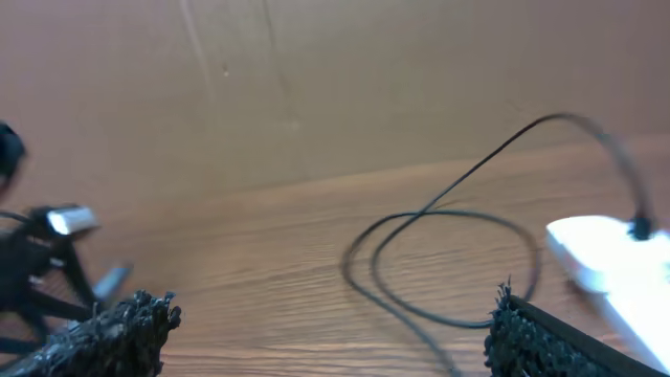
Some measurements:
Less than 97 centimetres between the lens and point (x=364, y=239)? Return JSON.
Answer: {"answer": true}
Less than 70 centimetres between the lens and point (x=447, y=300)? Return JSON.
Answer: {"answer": true}
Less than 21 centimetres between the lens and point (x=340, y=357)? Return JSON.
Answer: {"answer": false}
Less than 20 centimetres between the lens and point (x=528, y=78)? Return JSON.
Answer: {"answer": false}
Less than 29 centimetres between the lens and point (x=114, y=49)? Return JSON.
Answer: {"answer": false}
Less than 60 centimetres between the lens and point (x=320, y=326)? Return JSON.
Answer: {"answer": true}
